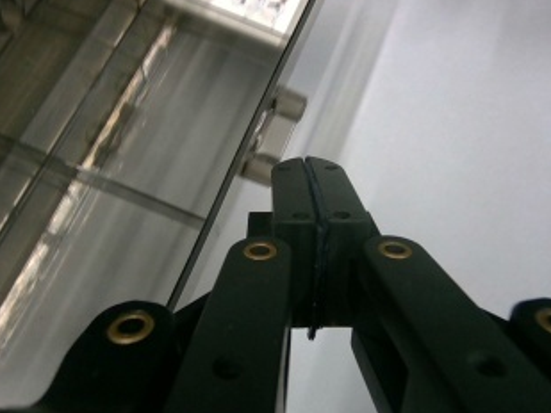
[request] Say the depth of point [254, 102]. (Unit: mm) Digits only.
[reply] 188
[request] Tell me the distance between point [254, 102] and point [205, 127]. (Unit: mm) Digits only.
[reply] 27
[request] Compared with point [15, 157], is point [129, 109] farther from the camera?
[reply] yes
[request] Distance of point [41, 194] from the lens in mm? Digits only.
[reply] 143
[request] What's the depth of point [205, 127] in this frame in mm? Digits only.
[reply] 183
